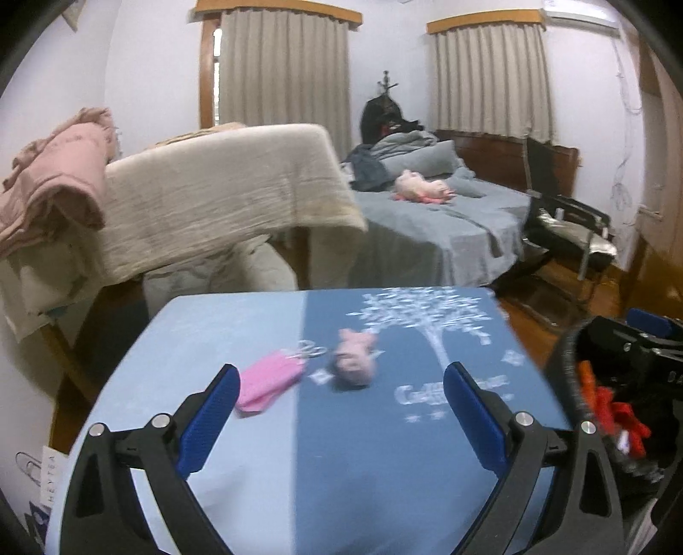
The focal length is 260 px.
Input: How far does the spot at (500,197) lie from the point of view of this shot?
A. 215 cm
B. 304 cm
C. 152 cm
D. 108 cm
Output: C.
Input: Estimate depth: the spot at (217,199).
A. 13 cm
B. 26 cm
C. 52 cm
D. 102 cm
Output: C.
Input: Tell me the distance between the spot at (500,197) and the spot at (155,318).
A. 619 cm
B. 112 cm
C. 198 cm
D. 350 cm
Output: C.
